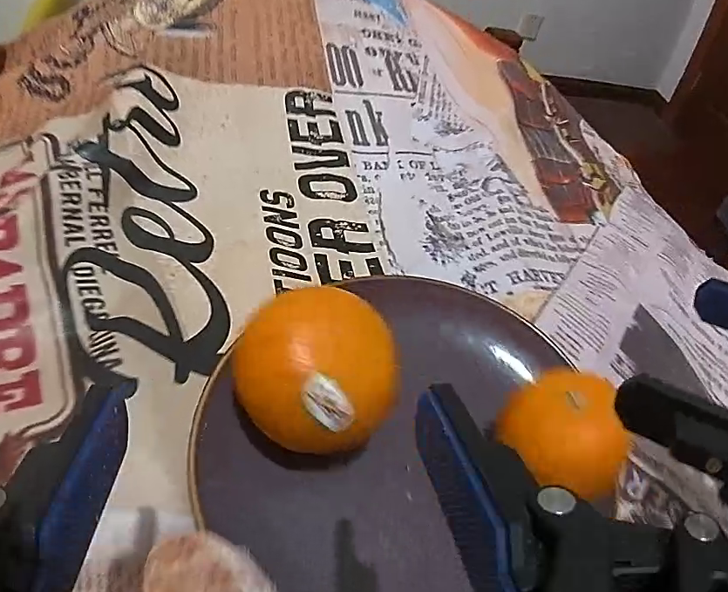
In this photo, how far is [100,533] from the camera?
0.171 m

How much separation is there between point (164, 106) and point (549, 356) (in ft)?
0.990

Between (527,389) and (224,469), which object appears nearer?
(224,469)

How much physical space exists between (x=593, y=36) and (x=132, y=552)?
82.40 inches

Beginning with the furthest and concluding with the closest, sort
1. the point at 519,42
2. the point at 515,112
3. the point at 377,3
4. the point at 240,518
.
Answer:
the point at 519,42
the point at 377,3
the point at 515,112
the point at 240,518

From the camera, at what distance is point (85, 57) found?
410 mm

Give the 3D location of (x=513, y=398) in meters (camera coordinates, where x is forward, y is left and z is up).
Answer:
(0.233, -0.068, -0.046)

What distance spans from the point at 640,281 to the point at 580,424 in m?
0.194

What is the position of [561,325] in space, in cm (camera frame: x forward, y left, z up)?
(29.8, -11.6, -1.8)

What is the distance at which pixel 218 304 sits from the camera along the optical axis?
0.269m

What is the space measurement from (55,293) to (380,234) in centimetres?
19.9

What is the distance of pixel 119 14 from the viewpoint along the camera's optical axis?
0.431 metres

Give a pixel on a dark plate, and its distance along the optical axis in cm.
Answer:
(361, 558), 19.7 cm

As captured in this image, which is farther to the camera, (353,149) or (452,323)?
(353,149)

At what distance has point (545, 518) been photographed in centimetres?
7.2

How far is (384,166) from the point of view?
0.391m

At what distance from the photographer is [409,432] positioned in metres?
0.239

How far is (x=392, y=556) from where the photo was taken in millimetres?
201
